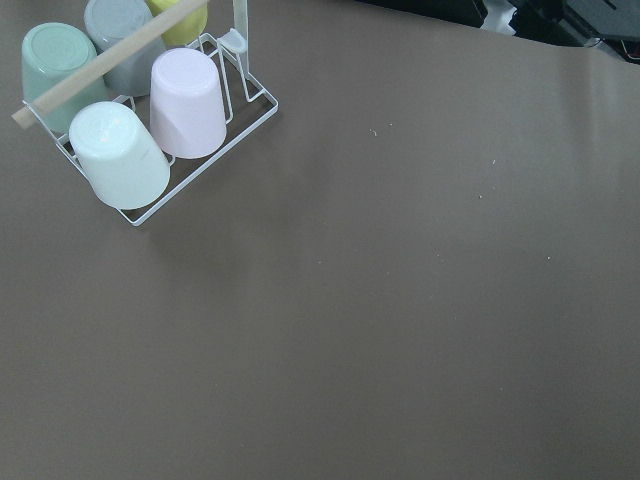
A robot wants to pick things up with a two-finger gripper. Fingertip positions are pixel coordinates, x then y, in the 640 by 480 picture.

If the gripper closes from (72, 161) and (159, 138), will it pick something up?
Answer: Yes

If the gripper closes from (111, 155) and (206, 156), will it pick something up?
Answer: No

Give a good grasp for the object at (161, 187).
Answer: [[74, 177], [161, 132]]

